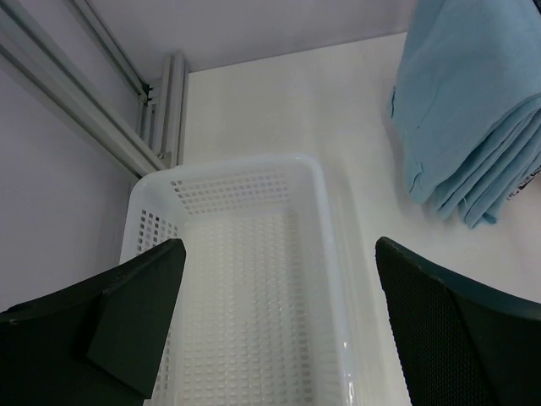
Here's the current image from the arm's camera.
**Question:** If I wanted my jaws lined up with the white perforated basket seen at 245,169, how far would I slide sideways? Answer in a sentence.
**Answer:** The arm's lateral step to align the jaws with the white perforated basket seen at 245,169 is 1.7 inches left.

**Question:** What's the forward offset of the white perforated basket seen at 245,169 from the fingertips along the tool axis? Answer in a sentence.
**Answer:** In the gripper's forward direction, the gap from the tips to the white perforated basket seen at 245,169 measures 9.7 inches.

